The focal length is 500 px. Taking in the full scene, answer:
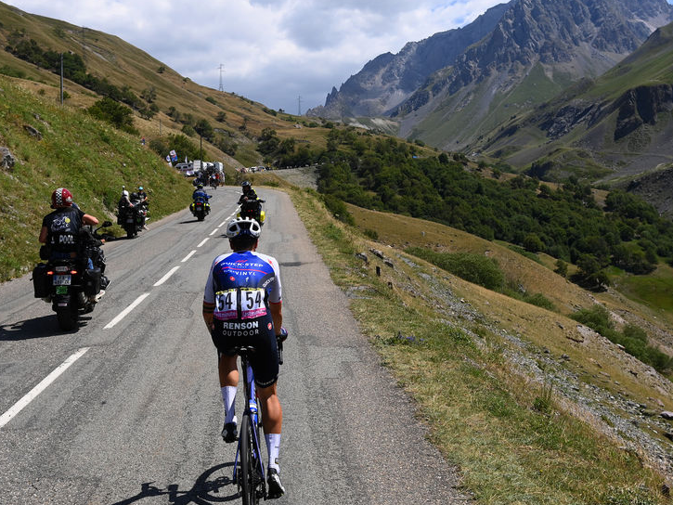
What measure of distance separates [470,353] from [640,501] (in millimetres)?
4798

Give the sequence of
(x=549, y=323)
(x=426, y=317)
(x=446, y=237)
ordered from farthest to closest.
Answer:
(x=446, y=237), (x=549, y=323), (x=426, y=317)

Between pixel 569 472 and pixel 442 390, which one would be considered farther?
pixel 442 390

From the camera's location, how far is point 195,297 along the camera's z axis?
461 inches

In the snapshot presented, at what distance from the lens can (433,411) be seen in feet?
20.0

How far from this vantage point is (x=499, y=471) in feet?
15.7

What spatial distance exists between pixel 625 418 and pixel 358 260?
10.6 metres

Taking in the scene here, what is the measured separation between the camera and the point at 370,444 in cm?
529

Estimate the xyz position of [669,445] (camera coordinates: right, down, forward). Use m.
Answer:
(11.36, 6.56, 16.87)

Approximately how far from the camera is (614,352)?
3511cm

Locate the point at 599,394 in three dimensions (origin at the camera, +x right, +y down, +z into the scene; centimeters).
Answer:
(1036, 558, 1955)

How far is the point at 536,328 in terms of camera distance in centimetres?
3024

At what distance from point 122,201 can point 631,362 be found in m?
34.0

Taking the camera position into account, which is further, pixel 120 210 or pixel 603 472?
pixel 120 210

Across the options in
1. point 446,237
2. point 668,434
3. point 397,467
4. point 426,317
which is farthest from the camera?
point 446,237

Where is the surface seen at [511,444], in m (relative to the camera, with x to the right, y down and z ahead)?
(1.88, 2.07, 5.37)

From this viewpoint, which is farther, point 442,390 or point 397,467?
point 442,390

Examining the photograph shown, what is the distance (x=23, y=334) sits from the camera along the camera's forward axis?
8840mm

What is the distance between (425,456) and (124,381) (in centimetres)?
418

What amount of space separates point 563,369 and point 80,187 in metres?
23.4

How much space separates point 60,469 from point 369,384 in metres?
3.80

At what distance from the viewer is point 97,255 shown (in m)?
9.72

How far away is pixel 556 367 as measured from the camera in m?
21.1
